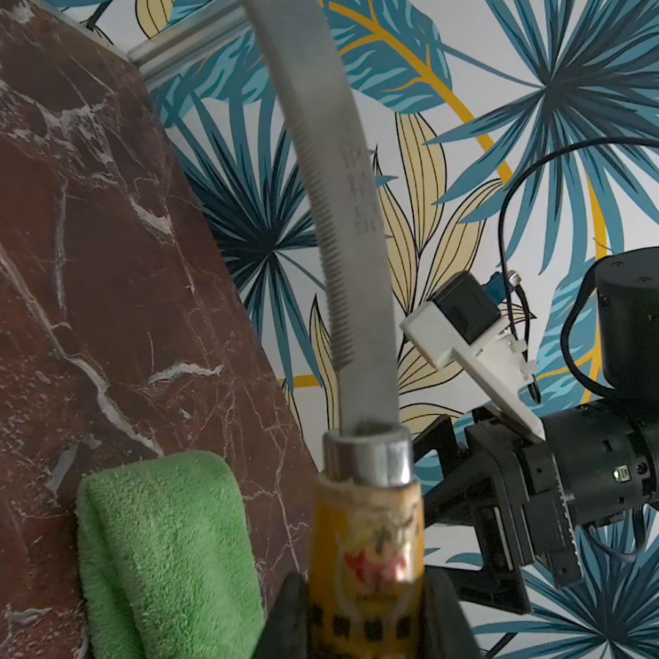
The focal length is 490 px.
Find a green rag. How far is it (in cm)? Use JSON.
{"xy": [168, 575], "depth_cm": 25.0}
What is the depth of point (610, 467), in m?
0.254
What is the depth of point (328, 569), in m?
0.069
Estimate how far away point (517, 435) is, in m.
0.257
